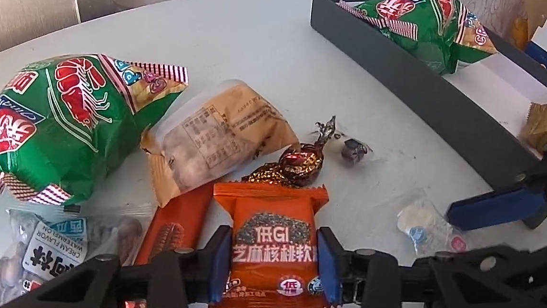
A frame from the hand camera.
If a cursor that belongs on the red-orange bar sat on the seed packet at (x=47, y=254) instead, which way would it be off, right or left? left
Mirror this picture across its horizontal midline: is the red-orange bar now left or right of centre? left
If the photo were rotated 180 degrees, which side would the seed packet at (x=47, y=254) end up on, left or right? right
